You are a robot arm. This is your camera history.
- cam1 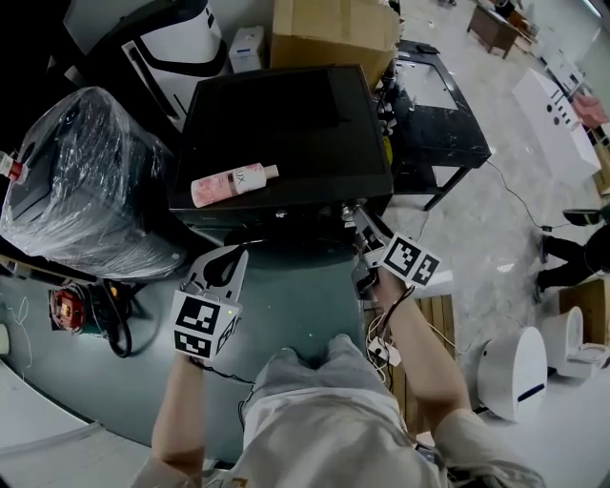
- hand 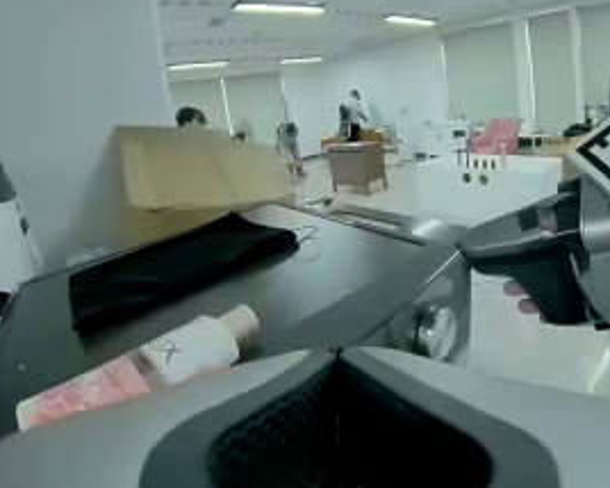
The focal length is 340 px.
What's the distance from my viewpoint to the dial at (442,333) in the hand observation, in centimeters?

39.5

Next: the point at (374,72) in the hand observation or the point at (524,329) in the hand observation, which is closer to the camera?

point at (524,329) in the hand observation

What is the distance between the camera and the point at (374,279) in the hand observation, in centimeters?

42.0

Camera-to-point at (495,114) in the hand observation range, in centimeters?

483.9

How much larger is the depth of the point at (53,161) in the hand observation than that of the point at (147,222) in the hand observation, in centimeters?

28.3

